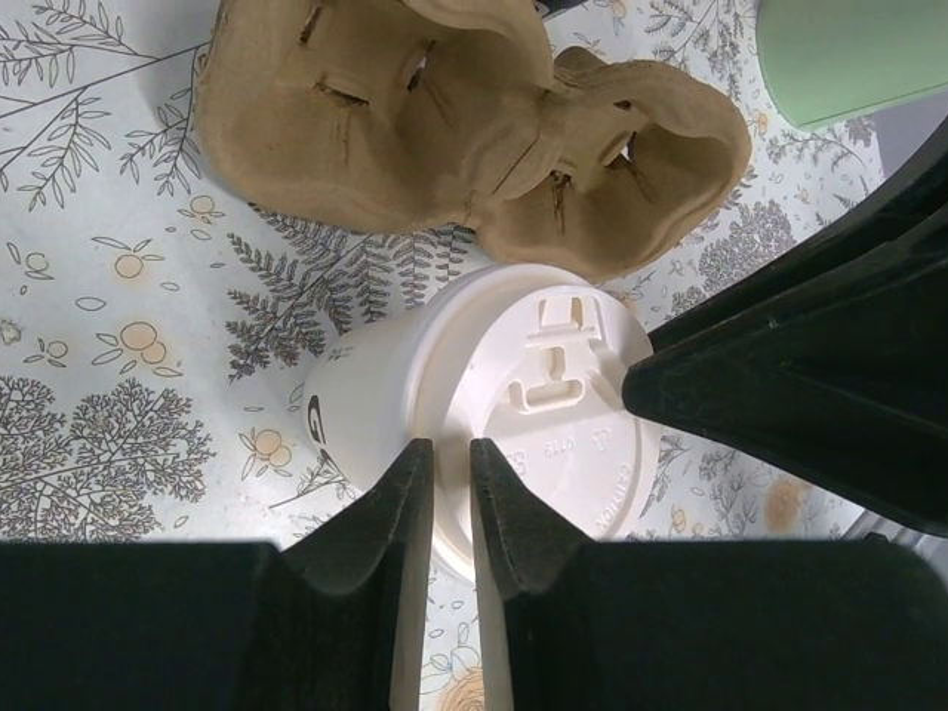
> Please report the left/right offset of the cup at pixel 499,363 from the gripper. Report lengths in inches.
right 0.4 inches
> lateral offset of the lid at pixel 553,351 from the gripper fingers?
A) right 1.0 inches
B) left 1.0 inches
A
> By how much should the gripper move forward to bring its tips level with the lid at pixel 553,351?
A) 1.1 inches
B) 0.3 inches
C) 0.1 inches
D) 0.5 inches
A
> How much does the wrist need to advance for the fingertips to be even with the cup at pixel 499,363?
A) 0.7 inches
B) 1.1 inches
A
